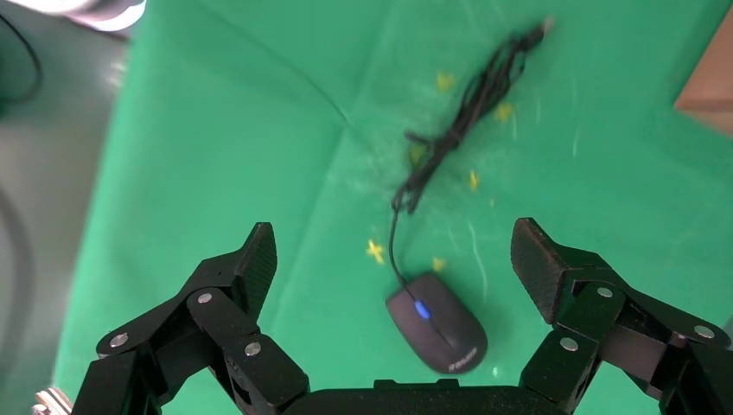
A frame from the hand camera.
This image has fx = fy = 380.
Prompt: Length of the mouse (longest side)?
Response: 9.5 centimeters

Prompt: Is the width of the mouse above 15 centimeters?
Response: no

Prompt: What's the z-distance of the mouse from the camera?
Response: 31.5 centimeters

